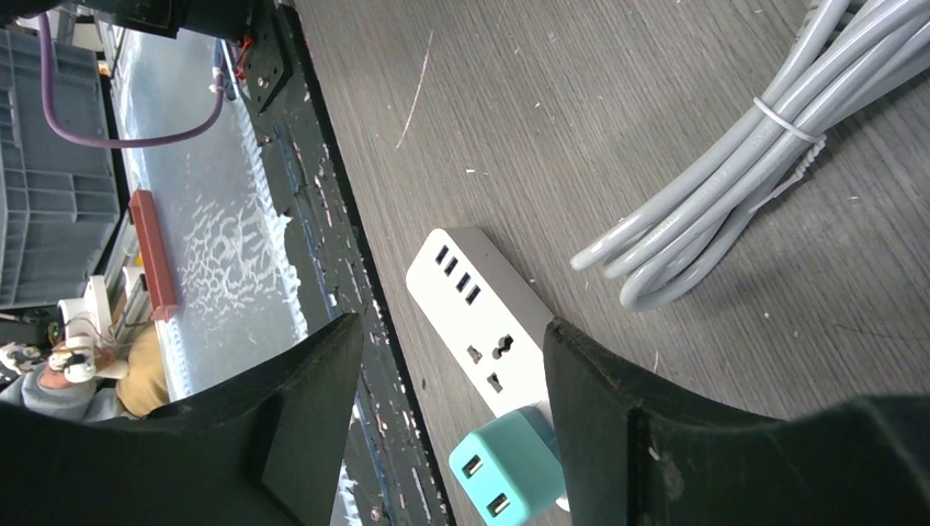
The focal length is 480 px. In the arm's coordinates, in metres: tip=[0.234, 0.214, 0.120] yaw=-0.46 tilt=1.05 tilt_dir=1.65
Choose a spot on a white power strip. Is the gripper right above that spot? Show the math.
White power strip: pixel (489, 317)
Where the gripper would land: (603, 299)
Error right in the picture ≈ -0.050 m
Error up in the picture ≈ -0.010 m
Picture right, in the arm's axes = (cos(yaw), sin(yaw)) = (cos(-0.46), sin(-0.46)) = (0.896, -0.444)
Picture up, in the arm's axes = (-sin(yaw), cos(yaw)) = (0.444, 0.896)
Move = error right × picture right + error up × picture up = -0.050 × (0.896, -0.444) + (-0.010) × (0.444, 0.896) = (-0.049, 0.013) m
New position = tip + move = (0.234, 0.214) + (-0.049, 0.013) = (0.185, 0.227) m
Length of the move = √((-0.049)² + 0.013²) = 0.051 m
Lined up (within 0.02 m)? 0.051 ≥ 0.02, so no
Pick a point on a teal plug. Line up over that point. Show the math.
Teal plug: pixel (505, 462)
Where the gripper would land: (603, 299)
Error right in the picture ≈ -0.010 m
Error up in the picture ≈ -0.062 m
Picture right, in the arm's axes = (cos(yaw), sin(yaw)) = (cos(-0.46), sin(-0.46)) = (0.896, -0.444)
Picture up, in the arm's axes = (-sin(yaw), cos(yaw)) = (0.444, 0.896)
Move = error right × picture right + error up × picture up = -0.010 × (0.896, -0.444) + (-0.062) × (0.444, 0.896) = (-0.036, -0.051) m
New position = tip + move = (0.234, 0.214) + (-0.036, -0.051) = (0.198, 0.163) m
Length of the move = √((-0.036)² + (-0.051)²) = 0.062 m
Lined up before the move (within 0.02 m)? 0.062 ≥ 0.02, so no
